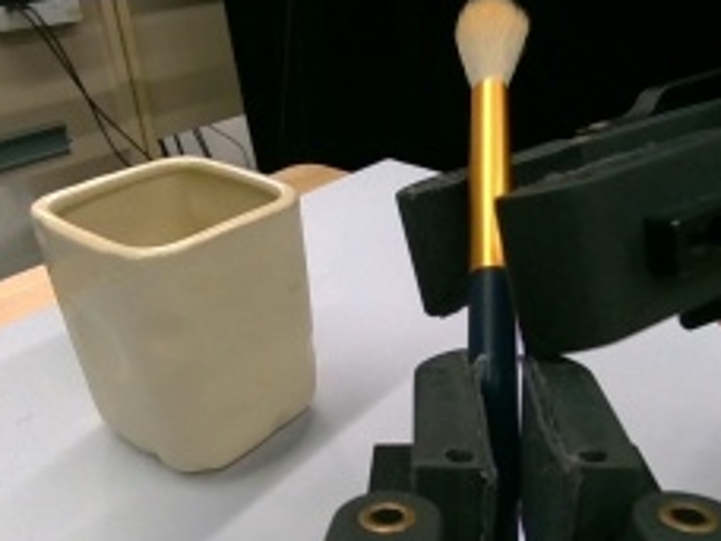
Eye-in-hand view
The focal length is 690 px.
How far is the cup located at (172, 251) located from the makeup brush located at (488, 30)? 0.151 meters
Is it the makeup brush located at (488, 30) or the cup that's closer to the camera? the makeup brush
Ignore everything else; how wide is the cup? 0.098 meters
